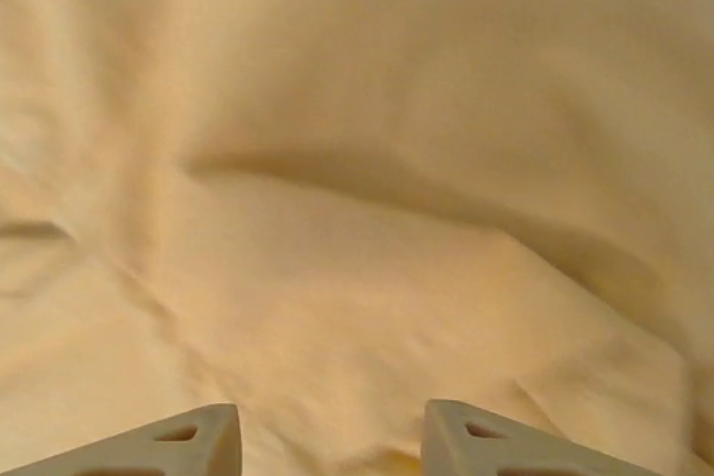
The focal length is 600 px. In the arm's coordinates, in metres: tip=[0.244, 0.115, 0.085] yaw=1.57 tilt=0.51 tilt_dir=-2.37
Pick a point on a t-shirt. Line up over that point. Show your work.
T-shirt: at (347, 188)
Spot straight below the gripper: (432, 311)
Gap right in the image ≈ -0.024 m
Gap up in the image ≈ 0.032 m
Image right, in the arm's axes = (cos(yaw), sin(yaw)) = (cos(1.57), sin(1.57)) = (0.001, 1.000)
Image up, in the arm's axes = (-sin(yaw), cos(yaw)) = (-1.000, 0.001)
Move = gap right × image right + gap up × image up = -0.024 × (0.001, 1.000) + 0.032 × (-1.000, 0.001) = (-0.032, -0.024) m
Goal = tip + move = (0.244, 0.115) + (-0.032, -0.024) = (0.212, 0.091) m
Distance to move = √((-0.032)² + (-0.024)²) = 0.040 m
Lined up already (within 0.02 m)? 0.040 ≥ 0.02, so no
